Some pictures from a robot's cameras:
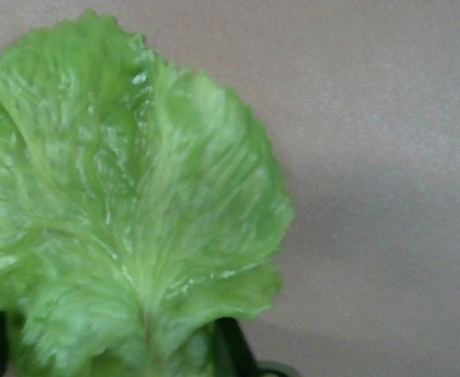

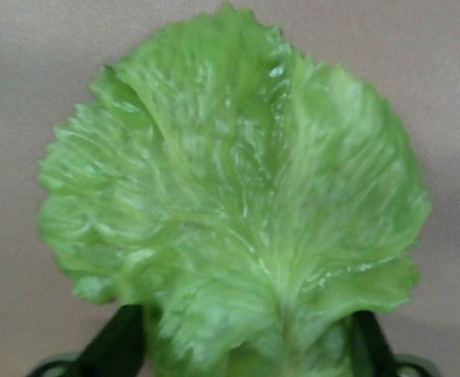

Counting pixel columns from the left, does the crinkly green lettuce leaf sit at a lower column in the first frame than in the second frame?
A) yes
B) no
A

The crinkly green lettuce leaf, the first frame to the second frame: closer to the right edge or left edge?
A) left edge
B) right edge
B

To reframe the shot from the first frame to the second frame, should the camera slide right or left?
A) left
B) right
A

